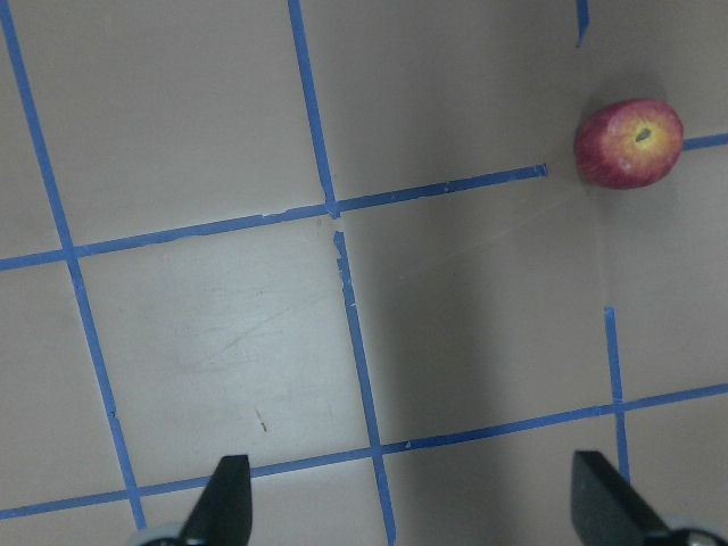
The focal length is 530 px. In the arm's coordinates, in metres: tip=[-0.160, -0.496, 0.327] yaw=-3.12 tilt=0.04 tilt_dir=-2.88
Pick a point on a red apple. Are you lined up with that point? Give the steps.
Red apple: pixel (628, 147)
Spot straight below the gripper: (371, 300)
Offset right in the picture ~ 0.201 m
Offset up in the picture ~ 0.126 m
Picture right, in the arm's axes = (cos(yaw), sin(yaw)) = (cos(-3.12), sin(-3.12)) = (-1.000, -0.022)
Picture up, in the arm's axes = (-sin(yaw), cos(yaw)) = (0.022, -1.000)
Move = offset right * picture right + offset up * picture up = 0.201 * (-1.000, -0.022) + 0.126 * (0.022, -1.000) = (-0.198, -0.130) m
Goal = tip + move = (-0.160, -0.496) + (-0.198, -0.130) = (-0.358, -0.626) m
Distance to move = sqrt((-0.198)**2 + (-0.130)**2) = 0.237 m
Lined up (within 0.02 m)? 0.237 >= 0.02, so no
